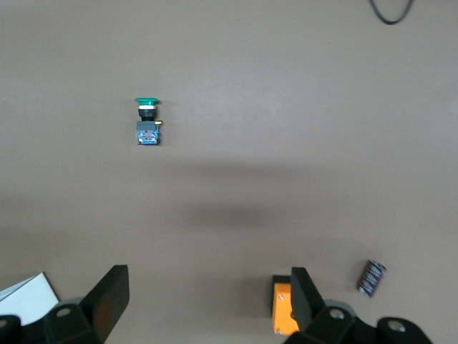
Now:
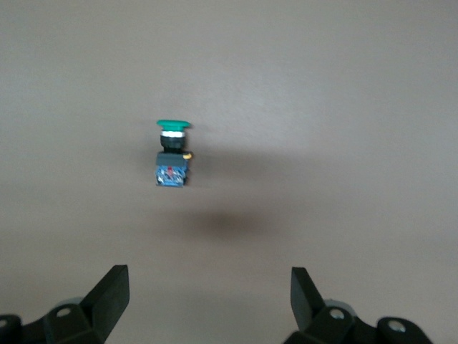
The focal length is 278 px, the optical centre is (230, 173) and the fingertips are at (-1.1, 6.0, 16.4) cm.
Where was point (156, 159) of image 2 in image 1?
[136, 126]
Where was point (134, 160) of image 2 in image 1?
[120, 129]
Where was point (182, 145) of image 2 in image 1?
[153, 115]
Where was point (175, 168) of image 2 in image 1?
[150, 131]
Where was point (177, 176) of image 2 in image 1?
[151, 136]
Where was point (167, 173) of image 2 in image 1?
[145, 135]
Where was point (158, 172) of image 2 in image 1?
[138, 135]
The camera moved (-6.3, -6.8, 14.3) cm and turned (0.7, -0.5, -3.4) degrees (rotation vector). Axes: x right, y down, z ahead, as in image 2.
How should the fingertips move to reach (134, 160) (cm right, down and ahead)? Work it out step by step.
Same point in image 1: (120, 129)
Lens distortion: small
Corrected for the turn = (120, 129) rotated by (-0.7, 0.5, 3.4) degrees = (126, 126)
Disparity in y = 126 − 160 = -34 px
Pixels from centre = 126 − 173 = -47 px
Depth = (focal length × move down − pixels from centre × move ahead) ÷ disparity = (278 × (-6.8) − (-47) × 14.3) ÷ (-34) = (-1890.4 − (-672.1)) ÷ (-34) = -1218.3 ÷ (-34) = 35.8 cm
Right of the camera = (x − centre x) × depth ÷ focal length = (134 − 230) × 35.8 ÷ 278 = -12.4 cm
Down from the camera = (y − centre y) × depth ÷ focal length = (160 − 173) × 35.8 ÷ 278 = -1.7 cm
Offset = (right, down, depth) − fingertips = (-12.4, -1.7, 35.8) − (-1.1, 6.0, 16.4) = (-11.3, -7.7, 19.4) cm
Is that point where the fingertips would close? no
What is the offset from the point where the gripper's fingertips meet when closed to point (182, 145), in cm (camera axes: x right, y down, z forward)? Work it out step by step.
Same point in image 1: (153, 115)
Lens distortion: small
Corrected for the turn = (153, 115) rotated by (-0.7, 0.5, 3.4) degrees = (159, 114)
Disparity in y = 114 − 145 = -31 px
Pixels from centre = 114 − 173 = -59 px
Depth = (focal length × move down − pixels from centre × move ahead) ÷ disparity = (278 × (-6.8) − (-59) × 14.3) ÷ (-31) = (-1890.4 − (-843.7)) ÷ (-31) = -1046.7 ÷ (-31) = 33.8 cm
Right of the camera ≈ -6.0 cm
Down from the camera ≈ -3.3 cm
Offset = (right, down, depth) − fingertips = (-6.0, -3.3, 33.8) − (-1.1, 6.0, 16.4) = (-4.9, -9.3, 17.4) cm
Is that point where the fingertips would close? no
